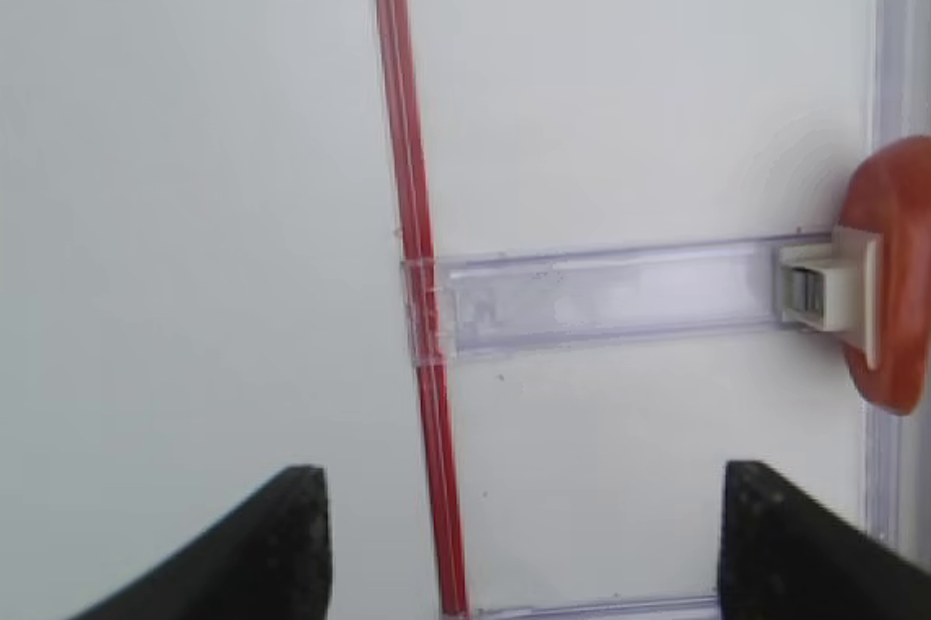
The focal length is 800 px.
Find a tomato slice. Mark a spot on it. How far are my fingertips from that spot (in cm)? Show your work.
Where the fingertips would meet: at (527, 520), depth: about 12.1 cm
Tomato slice: at (897, 198), depth: about 22.7 cm
Forward = object depth - fingertip depth = 22.7 - 12.1 = 10.6 cm
Right of the fingertips: about 10.5 cm
Down from the fingertips: about -6.7 cm
Distance = sqrt(forward^2 + right^2 + down^2) = sqrt(10.6^2 + 10.5^2 + (-6.7)^2) = 16.4 cm
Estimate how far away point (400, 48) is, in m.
0.270
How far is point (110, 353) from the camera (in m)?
0.297
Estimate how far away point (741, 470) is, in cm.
11.4
